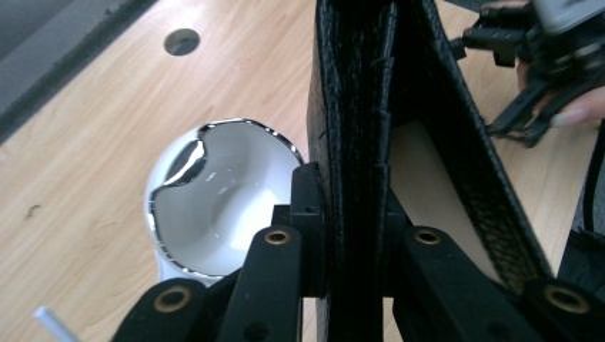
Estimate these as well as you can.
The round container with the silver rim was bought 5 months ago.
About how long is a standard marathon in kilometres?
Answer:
A standard marathon is about 42.2 kilometres long.
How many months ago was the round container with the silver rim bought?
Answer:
It was bought 5 months ago.
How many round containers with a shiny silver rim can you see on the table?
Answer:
Just one.
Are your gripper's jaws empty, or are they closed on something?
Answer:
They are closed on the side of a dark, textured container.
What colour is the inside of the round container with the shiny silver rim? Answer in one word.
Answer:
White
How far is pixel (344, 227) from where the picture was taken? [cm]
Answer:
7.6
